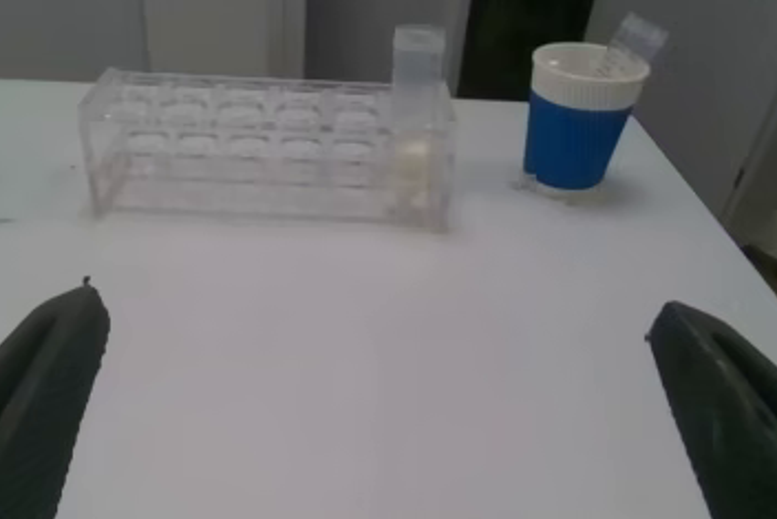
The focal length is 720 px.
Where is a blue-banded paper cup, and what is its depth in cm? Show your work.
Position in the image: (581, 96)
Edge pixels: (544, 183), (598, 45)
Apparent size = sqrt((598 - 544)**2 + (183 - 45)**2) = 148 px
Physical size ~ 10.3 cm
Distance = focal length * physical size / apparent size = 720 * 10.3 / 148 = 50.1 cm
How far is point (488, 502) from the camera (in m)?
0.31
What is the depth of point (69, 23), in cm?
133.1
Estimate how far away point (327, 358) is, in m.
0.38
